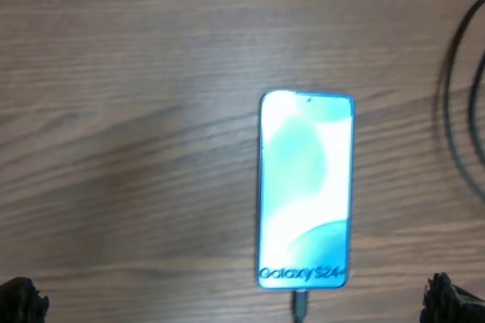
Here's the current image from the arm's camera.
1. From where this photo was taken, how far away is the phone seen at (306, 121)?
0.322 meters.
2. How far do I need to slide sideways to line up with the phone seen at (306, 121)?
Right by 0.055 meters.
